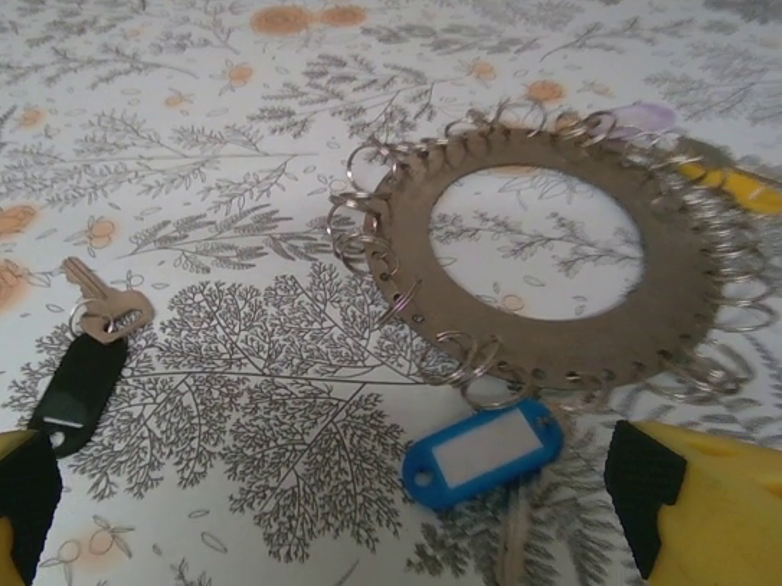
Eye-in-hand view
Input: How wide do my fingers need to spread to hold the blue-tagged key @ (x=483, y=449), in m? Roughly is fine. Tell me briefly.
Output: The true width of the blue-tagged key @ (x=483, y=449) is 0.02 m.
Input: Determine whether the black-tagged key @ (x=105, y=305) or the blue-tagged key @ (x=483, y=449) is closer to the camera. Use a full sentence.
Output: Comparing how far the black-tagged key @ (x=105, y=305) and the blue-tagged key @ (x=483, y=449) are from the camera, the nearer is the blue-tagged key.
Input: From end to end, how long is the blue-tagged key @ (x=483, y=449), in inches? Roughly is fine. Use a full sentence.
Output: Taking its longest dimension, the blue-tagged key @ (x=483, y=449) measures about 2 in.
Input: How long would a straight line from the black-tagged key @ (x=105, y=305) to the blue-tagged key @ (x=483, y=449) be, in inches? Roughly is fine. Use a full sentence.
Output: As the crow flies, the black-tagged key @ (x=105, y=305) to the blue-tagged key @ (x=483, y=449) is 6 in.
